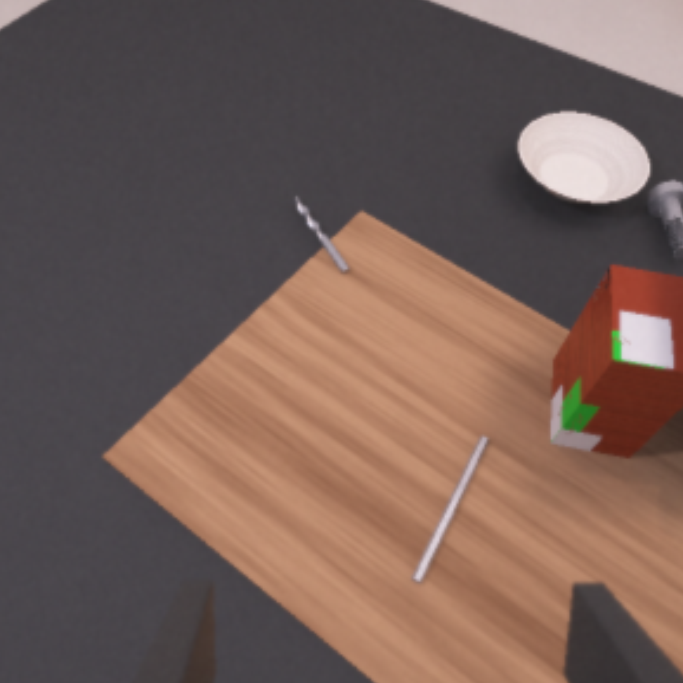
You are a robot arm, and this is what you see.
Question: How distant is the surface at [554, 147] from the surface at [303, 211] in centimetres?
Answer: 17.3 cm

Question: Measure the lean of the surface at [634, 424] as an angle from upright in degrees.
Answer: 0 degrees

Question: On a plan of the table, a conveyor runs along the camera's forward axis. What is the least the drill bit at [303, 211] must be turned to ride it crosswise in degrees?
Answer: 61 degrees

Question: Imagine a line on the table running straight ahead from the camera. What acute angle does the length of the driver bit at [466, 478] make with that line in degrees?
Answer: 24 degrees

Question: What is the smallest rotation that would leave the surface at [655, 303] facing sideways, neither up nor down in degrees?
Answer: 90 degrees

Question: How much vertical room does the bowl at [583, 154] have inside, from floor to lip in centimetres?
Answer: 1.8 cm

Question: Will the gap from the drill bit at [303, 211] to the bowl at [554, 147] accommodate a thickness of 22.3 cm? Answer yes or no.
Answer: no

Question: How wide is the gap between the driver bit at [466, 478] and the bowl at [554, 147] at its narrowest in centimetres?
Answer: 16.3 cm

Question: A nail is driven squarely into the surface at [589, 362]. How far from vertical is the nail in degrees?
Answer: 90 degrees

